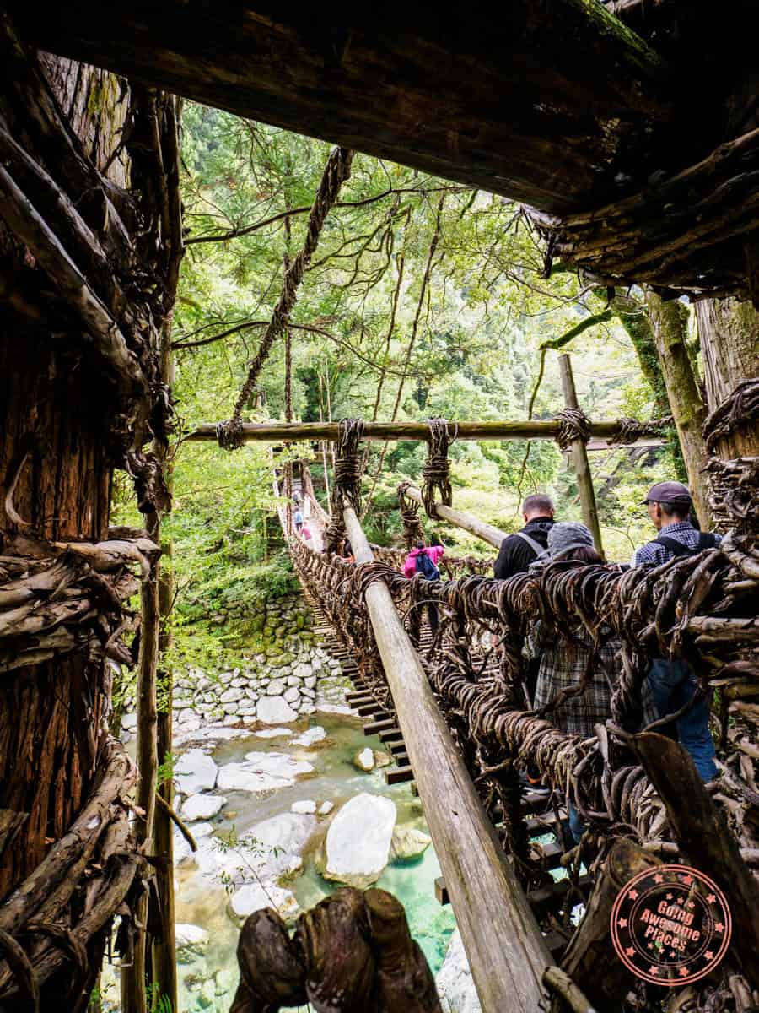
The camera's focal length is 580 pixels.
Q: How much more depth does pixel x=748, y=343 have than pixel x=621, y=80? [centimeters]
A: 98 cm
Q: How much more depth does the knotted vine bundle at x=345, y=480 have than the person crossing bridge in distance at x=573, y=658? [centimeters]
A: 93 cm
Q: Please determine how far apart the knotted vine bundle at x=345, y=480 and the person crossing bridge in distance at x=573, y=658 are. [centimeters]
A: 164 cm
Q: Estimate how far from the lens pixel x=638, y=92 is. [centimeters]
A: 130 cm
Q: Pixel x=627, y=3 — depth? [centimeters]
A: 131 cm
Q: Work out how far pixel x=627, y=3 is from pixel x=638, y=92. [centimeters]
A: 21 cm
Q: Now find how far pixel x=621, y=80 is from pixel x=748, y=343. [centimeters]
A: 137 cm
